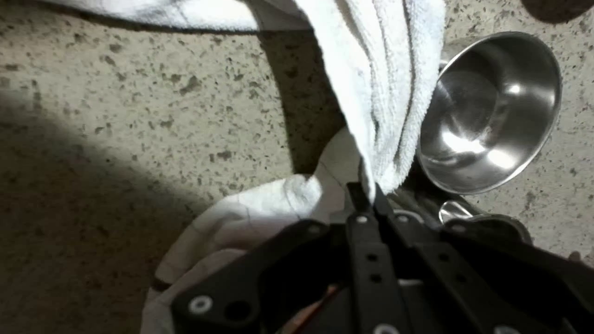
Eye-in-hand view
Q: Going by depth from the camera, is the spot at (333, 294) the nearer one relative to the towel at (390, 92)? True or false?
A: true
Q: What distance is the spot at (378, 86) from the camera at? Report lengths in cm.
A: ~17.4 cm
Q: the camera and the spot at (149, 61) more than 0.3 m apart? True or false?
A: false
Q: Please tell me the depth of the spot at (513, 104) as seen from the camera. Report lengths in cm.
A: ~26.7 cm
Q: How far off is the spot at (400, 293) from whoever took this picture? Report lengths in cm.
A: ~8.2 cm
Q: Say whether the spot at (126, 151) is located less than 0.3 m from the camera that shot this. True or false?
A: true
